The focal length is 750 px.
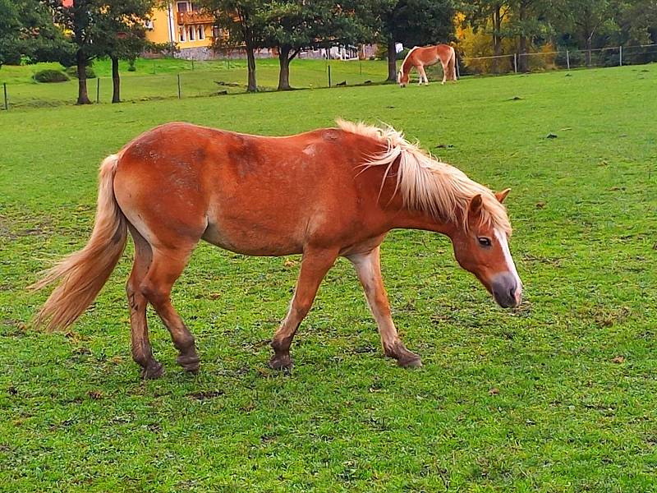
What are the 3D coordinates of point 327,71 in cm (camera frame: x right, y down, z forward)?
(-8, -1130, 4828)

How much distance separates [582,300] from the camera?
5227 mm

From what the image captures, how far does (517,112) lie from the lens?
1614 centimetres

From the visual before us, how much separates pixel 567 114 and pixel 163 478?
13897 millimetres

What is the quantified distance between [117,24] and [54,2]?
9.62ft

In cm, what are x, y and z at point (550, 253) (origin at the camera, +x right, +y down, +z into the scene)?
(190, 6, 638)

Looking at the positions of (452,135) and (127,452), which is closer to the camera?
(127,452)

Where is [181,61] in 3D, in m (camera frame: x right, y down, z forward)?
(-10.71, -13.53, 54.44)

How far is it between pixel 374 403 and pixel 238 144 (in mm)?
1658

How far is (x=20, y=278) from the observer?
6.32 meters

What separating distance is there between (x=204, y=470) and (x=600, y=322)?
2.82 meters

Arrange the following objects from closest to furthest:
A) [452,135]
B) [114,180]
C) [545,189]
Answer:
[114,180] → [545,189] → [452,135]

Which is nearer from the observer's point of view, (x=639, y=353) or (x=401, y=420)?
(x=401, y=420)

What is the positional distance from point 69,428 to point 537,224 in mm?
5041

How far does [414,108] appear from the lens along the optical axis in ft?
60.4

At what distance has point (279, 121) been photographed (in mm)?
16922

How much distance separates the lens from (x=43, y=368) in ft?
14.4

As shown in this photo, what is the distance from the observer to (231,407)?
3.85 m

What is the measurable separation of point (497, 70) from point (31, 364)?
4048 centimetres

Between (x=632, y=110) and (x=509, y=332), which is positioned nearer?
(x=509, y=332)

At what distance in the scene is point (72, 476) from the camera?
3.18 m

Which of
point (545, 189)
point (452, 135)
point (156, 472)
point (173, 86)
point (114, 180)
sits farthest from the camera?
point (173, 86)

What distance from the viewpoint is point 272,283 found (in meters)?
6.05
